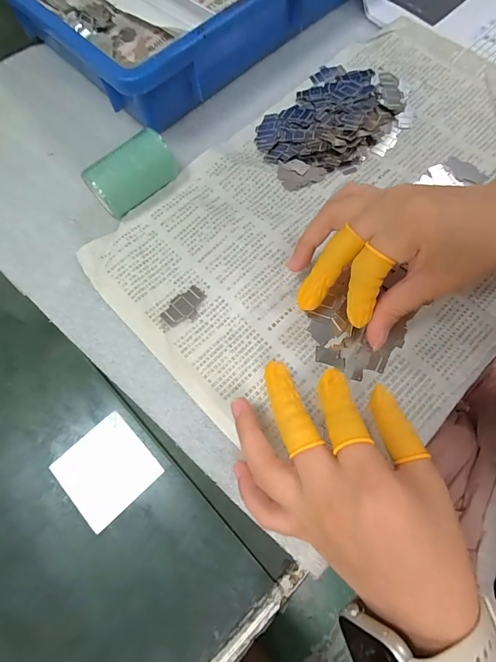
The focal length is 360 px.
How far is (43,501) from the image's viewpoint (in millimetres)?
227

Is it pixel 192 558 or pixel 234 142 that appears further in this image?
pixel 234 142

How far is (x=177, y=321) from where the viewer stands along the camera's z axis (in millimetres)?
270

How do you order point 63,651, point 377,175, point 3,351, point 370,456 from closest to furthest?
point 370,456, point 63,651, point 3,351, point 377,175

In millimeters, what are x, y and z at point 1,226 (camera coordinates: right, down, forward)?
(-199, -84, 292)

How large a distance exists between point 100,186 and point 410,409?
0.891ft

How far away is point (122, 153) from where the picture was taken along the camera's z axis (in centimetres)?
27.2

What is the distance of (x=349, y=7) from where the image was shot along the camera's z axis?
0.361m

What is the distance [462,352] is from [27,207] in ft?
1.167

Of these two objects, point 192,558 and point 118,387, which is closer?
point 192,558

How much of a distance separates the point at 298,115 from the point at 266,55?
8.2cm

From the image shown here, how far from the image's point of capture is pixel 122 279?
0.278 m

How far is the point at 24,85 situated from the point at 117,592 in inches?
16.90

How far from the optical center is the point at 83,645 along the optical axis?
20.8 centimetres

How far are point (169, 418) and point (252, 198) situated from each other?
0.187 metres

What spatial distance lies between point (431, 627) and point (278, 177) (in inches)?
11.89

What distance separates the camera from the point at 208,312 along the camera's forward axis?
271 mm

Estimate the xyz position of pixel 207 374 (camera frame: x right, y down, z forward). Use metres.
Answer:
(-0.029, 0.031, 0.256)

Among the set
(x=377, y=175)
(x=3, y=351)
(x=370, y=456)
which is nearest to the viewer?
(x=370, y=456)

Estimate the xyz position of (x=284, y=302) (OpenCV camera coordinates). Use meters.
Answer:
(0.028, -0.022, 0.272)

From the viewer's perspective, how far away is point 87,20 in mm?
362

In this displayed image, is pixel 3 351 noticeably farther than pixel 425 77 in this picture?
No

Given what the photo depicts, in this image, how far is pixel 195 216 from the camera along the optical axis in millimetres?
295
